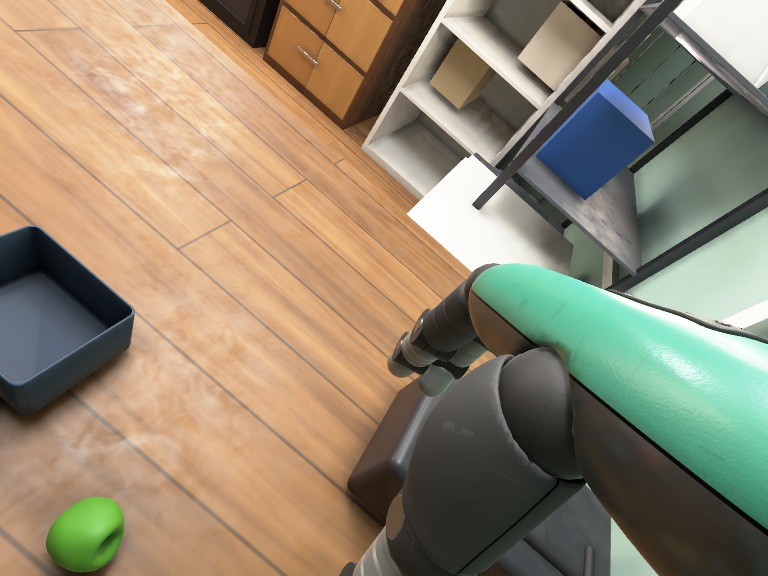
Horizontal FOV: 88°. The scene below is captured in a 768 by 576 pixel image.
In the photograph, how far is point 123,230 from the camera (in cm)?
61.2

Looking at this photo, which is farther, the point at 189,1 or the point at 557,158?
the point at 189,1

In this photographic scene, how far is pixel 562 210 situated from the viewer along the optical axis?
3.866ft

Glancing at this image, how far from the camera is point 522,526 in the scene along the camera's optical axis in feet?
0.311

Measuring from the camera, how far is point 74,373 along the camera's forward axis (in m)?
0.445

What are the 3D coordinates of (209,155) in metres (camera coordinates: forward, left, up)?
(0.793, 0.349, 0.265)

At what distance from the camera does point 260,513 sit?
0.495m

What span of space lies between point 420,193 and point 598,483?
2.592m

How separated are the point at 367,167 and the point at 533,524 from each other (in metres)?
2.556

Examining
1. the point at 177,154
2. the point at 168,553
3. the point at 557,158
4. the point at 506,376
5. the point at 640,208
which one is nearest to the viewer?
the point at 506,376

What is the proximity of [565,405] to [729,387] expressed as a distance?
0.028 meters

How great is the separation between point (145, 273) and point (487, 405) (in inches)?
24.76

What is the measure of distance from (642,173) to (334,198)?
1655mm

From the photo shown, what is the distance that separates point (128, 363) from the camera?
0.514 m

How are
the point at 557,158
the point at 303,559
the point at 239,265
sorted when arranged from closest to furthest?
the point at 303,559 → the point at 239,265 → the point at 557,158

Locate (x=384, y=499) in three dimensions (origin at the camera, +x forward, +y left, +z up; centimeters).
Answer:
(51.8, -0.1, -27.7)

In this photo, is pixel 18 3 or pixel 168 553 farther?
pixel 18 3

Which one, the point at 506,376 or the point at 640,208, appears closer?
the point at 506,376

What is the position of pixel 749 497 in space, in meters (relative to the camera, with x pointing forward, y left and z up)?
(0.054, -0.049, -0.028)

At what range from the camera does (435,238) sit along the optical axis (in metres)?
1.076

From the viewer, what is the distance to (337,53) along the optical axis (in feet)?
7.737

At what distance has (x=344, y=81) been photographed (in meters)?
2.417

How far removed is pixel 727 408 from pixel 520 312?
0.055 m
